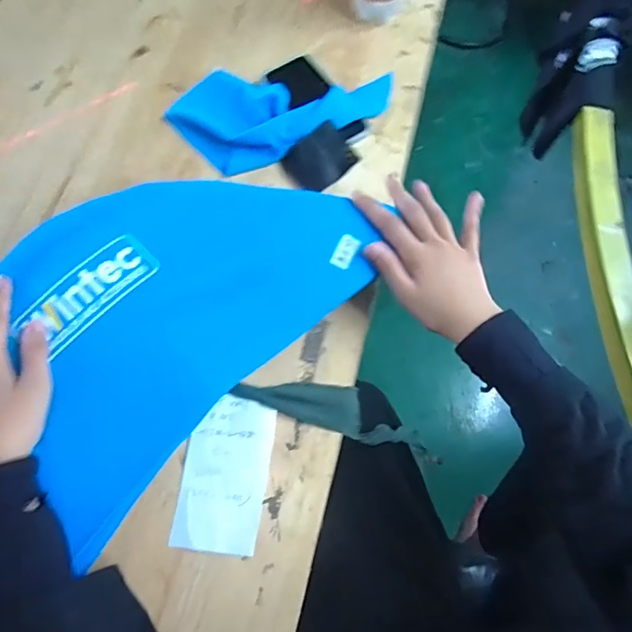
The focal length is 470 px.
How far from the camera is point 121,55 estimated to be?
628 mm

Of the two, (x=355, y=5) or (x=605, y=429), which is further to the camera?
(x=355, y=5)

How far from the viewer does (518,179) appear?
4.997 feet

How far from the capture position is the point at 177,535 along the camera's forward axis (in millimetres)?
407

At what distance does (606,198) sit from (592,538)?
0.524 meters

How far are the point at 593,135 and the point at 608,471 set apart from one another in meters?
0.590

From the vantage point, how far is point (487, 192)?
1.588 m

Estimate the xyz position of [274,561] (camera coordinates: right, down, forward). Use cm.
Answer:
(-3.7, 21.7, 39.7)

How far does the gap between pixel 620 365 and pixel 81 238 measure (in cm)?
65.2

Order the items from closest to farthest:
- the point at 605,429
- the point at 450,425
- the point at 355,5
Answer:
the point at 605,429, the point at 355,5, the point at 450,425

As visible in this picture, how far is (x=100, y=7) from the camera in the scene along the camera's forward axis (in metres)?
0.650

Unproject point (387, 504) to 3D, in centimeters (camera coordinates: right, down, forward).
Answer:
(8.6, 22.6, 54.3)

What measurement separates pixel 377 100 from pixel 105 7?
38.0 cm

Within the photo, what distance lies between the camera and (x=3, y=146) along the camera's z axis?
0.581 metres

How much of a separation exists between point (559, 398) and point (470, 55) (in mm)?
1937

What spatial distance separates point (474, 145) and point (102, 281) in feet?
4.724

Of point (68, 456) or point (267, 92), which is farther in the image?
point (267, 92)

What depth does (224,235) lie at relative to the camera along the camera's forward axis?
1.474 feet

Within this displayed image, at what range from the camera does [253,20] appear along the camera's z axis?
666 millimetres

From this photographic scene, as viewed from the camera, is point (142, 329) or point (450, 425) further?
point (450, 425)

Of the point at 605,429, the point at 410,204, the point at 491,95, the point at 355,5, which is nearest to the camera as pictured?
the point at 605,429

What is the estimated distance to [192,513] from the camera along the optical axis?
0.415 metres

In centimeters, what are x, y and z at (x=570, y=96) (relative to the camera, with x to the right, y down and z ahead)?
(45.3, -38.7, 86.5)
